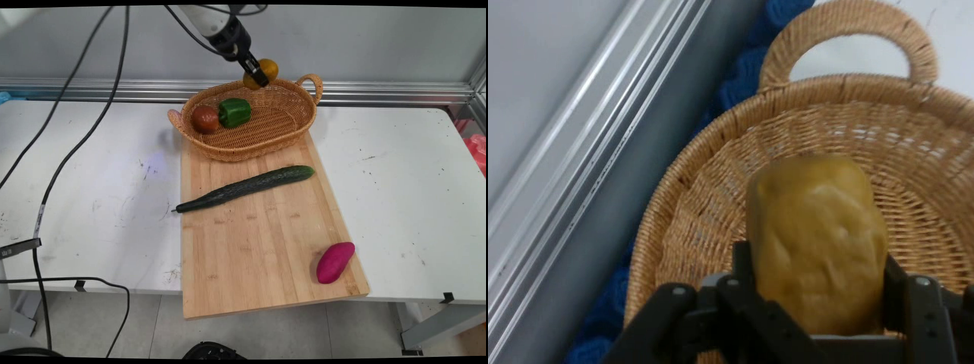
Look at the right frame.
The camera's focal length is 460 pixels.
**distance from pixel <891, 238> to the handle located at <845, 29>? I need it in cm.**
14.6 centimeters

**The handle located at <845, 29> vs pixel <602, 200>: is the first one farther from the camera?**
No.

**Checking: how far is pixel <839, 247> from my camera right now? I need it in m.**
The camera is 0.142 meters from pixel <839, 247>.

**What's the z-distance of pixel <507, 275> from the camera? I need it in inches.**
Close to 16.9 inches.

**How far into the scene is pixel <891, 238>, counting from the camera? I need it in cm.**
32.5 centimeters or so.

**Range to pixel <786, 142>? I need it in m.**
About 0.333 meters from the camera.

